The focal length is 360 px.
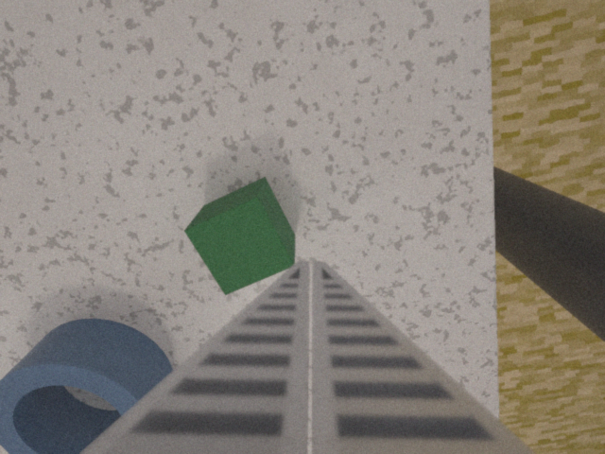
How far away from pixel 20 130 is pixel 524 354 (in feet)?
5.472

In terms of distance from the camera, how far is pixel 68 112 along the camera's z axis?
8.53 inches

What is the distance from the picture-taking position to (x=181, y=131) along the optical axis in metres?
0.222

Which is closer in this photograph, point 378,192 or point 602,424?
point 378,192

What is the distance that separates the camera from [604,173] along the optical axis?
114.2 cm

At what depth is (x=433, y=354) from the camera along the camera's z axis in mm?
287

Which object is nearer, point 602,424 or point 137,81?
point 137,81

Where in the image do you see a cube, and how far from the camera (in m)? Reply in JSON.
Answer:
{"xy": [243, 236], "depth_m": 0.198}

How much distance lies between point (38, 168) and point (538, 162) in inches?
50.61

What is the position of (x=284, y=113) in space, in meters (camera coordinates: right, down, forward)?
(-0.011, -0.069, 0.218)

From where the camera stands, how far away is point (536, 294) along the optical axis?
1304 mm

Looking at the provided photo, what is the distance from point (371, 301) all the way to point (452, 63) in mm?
165

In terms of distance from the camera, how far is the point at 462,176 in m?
0.234

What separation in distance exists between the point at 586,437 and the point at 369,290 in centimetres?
197.6

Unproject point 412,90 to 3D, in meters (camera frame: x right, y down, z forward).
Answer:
(0.066, -0.081, 0.214)

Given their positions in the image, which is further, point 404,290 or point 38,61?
point 404,290

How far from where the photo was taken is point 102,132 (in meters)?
0.221

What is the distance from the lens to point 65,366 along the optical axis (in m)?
0.227
